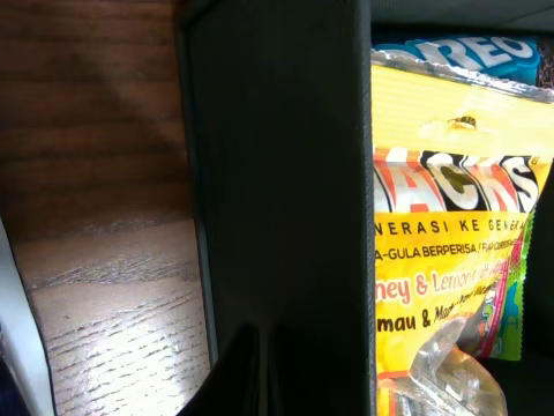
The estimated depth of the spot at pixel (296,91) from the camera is 8 cm.
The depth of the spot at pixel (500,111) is 13 cm.
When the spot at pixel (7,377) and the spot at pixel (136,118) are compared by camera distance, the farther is the spot at pixel (136,118).
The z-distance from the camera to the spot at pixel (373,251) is 7 cm.
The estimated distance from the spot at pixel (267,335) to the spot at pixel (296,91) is 6 cm.
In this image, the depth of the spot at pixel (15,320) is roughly 10 cm.
